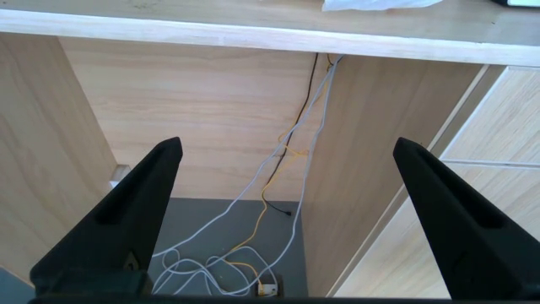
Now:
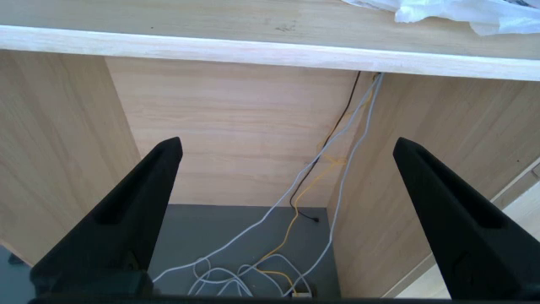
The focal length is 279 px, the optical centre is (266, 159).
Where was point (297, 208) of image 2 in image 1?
[266, 201]
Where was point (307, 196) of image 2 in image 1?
[275, 189]
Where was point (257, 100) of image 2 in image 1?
[217, 92]
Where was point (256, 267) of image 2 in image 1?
[224, 258]
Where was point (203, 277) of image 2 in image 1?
[171, 268]
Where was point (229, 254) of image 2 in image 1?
[199, 245]
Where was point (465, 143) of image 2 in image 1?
[389, 129]
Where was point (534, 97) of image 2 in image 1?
[432, 80]
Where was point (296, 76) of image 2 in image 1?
[253, 68]
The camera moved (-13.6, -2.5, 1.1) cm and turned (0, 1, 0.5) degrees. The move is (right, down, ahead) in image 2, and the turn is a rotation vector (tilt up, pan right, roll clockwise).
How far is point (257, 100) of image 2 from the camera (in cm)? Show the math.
Same point in image 1: (217, 92)
Lens distortion: small
Without the rotation = (217, 92) rotated by (0, -1, -0.5) degrees = (211, 92)
Shift in x = 211 - 257 = -46 px
Pixels from centre = 211 - 266 = -55 px
Depth = (focal length * move right - pixels from centre * move ahead) / shift = (279 * (-13.6) - (-55) * 1.1) / (-46) = (-3794.4 - (-60.5)) / (-46) = -3733.9 / (-46) = 81.2 cm
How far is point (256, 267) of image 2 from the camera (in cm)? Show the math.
Same point in image 1: (224, 258)
Lens distortion: small
Without the rotation = (224, 258) rotated by (0, -1, -0.5) degrees = (220, 259)
Shift in x = 220 - 256 = -36 px
Pixels from centre = 220 - 266 = -46 px
Depth = (focal length * move right - pixels from centre * move ahead) / shift = (279 * (-13.6) - (-46) * 1.1) / (-36) = (-3794.4 - (-50.6)) / (-36) = -3743.8 / (-36) = 104.0 cm
